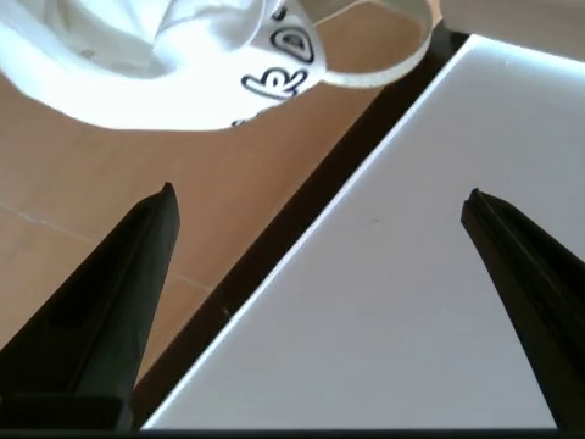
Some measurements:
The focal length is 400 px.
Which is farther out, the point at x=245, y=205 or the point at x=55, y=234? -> the point at x=245, y=205
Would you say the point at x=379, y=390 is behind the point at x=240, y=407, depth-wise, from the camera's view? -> no
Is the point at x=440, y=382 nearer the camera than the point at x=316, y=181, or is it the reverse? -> the point at x=440, y=382
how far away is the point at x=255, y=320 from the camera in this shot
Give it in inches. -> 34.3 in
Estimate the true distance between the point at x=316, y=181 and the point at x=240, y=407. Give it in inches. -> 20.1 in
